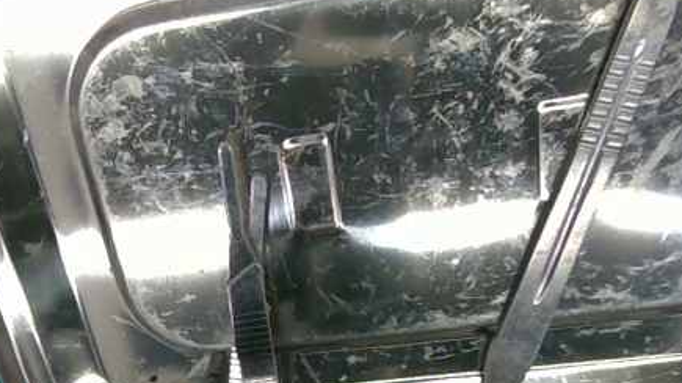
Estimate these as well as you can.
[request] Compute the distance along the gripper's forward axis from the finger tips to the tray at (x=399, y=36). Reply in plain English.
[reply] The approach depth from the fingertips to the tray at (x=399, y=36) is about 46 millimetres.
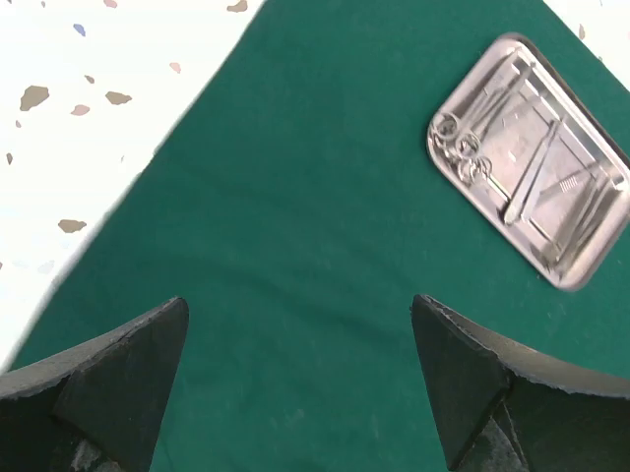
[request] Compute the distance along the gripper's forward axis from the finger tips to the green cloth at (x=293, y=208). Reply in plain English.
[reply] The approach depth from the fingertips to the green cloth at (x=293, y=208) is about 163 millimetres.
